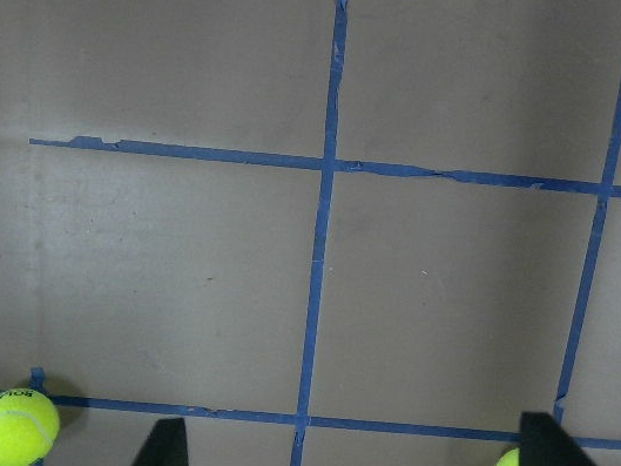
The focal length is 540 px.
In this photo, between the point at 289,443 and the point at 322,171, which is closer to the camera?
the point at 322,171

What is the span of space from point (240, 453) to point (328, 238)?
0.735 feet

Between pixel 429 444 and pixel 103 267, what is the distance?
13.40 inches

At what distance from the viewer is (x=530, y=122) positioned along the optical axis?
1.474 ft

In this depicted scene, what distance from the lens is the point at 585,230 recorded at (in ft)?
1.540

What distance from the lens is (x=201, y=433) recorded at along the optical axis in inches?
20.09

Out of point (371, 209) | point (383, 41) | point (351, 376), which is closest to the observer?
point (383, 41)

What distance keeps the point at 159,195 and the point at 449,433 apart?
344mm

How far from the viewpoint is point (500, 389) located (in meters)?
0.501

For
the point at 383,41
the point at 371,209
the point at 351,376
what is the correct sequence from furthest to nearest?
1. the point at 351,376
2. the point at 371,209
3. the point at 383,41

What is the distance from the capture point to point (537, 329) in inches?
19.25

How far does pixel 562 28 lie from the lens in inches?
17.06

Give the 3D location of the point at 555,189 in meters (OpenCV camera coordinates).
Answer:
(0.210, -0.037, 0.462)

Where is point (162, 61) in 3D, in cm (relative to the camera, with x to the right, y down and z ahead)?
(-12.0, -13.9, 43.8)

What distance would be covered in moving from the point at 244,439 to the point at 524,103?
38.9cm

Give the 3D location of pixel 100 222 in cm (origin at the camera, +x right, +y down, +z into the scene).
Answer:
(-18.0, -0.9, 46.7)

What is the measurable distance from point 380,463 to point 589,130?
1.160ft

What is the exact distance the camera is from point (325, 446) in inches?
20.23

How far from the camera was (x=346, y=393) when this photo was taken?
0.502m

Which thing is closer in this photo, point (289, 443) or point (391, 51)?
point (391, 51)

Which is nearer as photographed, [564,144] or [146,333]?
[564,144]

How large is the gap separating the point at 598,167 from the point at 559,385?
202mm

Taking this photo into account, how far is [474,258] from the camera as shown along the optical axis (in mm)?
474
